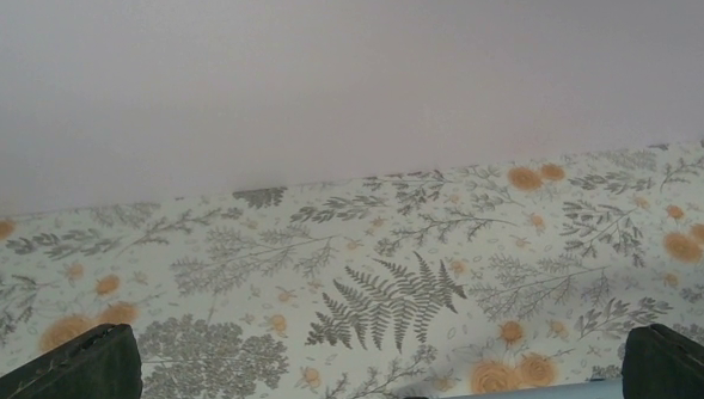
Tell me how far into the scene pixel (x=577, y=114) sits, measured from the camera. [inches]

Around 23.4 in.

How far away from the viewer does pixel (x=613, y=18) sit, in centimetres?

Pixel (x=613, y=18) sits about 50.5 cm away.

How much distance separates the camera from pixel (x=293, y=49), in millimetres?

Estimated at 466 mm.

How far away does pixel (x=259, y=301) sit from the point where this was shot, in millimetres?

Approximately 485 mm.

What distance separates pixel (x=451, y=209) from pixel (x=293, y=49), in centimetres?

I'd say 24.5 cm.

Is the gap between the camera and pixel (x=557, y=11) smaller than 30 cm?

no

